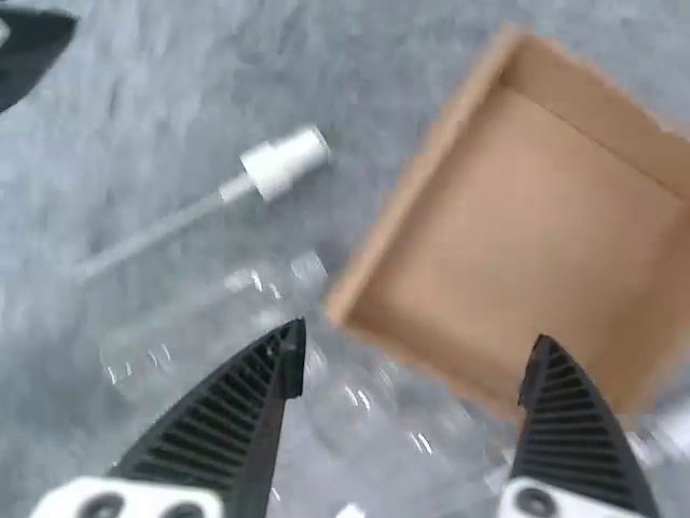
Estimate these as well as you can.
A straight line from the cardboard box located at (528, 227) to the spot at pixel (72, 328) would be 26.1 centimeters long.
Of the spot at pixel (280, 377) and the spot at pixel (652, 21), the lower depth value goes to the spot at pixel (280, 377).
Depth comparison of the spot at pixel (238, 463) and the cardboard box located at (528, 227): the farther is the cardboard box located at (528, 227).
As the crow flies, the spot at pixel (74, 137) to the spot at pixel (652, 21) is 34.2 centimeters.
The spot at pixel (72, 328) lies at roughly 26.1 centimeters from the camera.
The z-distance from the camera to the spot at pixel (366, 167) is 27.0 centimeters.
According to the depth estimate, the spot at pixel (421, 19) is 27.8 centimeters from the camera.
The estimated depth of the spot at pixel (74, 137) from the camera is 25.5 centimeters.
